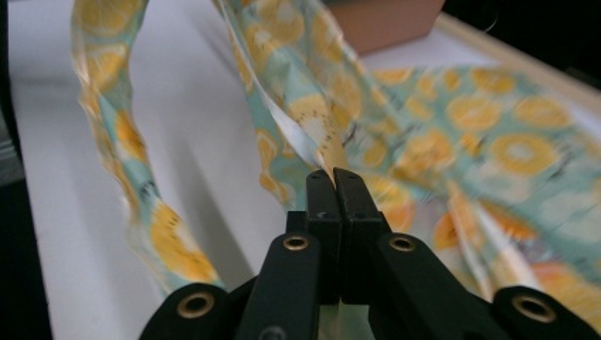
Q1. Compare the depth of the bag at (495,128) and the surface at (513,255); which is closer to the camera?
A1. The surface at (513,255).

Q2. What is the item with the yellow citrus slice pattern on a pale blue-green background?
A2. It is a piece of printed fabric with a long strap or strip, and it looks like a cloth bag.

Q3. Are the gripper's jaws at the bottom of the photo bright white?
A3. No, the gripper's jaws are black.

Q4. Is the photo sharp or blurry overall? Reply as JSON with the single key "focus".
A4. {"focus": "blurry"}

